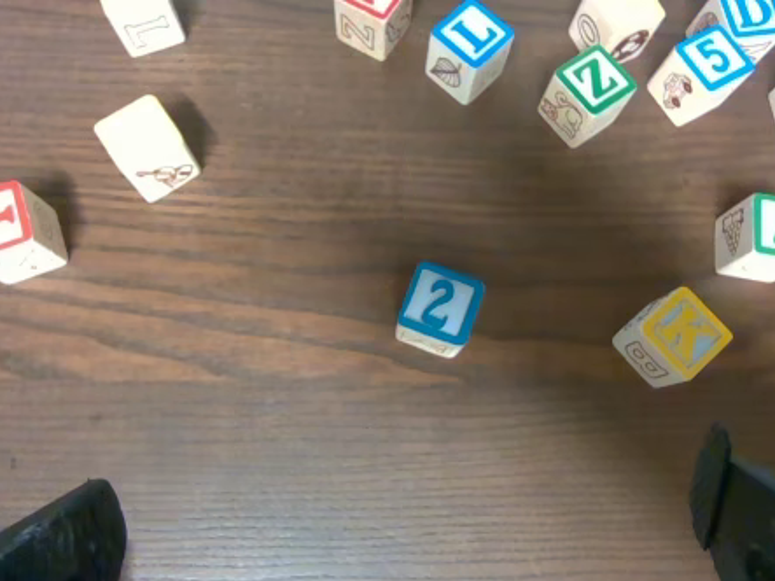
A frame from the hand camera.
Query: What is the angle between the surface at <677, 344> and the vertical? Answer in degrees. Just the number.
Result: 87
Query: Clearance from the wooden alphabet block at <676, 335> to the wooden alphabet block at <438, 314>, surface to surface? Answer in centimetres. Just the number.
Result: 6.3
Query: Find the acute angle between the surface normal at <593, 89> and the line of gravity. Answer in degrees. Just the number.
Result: 2
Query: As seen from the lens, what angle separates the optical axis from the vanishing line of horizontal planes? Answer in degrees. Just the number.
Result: 74
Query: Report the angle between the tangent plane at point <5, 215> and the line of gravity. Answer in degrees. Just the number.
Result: 87
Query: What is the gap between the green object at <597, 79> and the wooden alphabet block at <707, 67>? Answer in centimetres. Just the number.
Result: 2.5
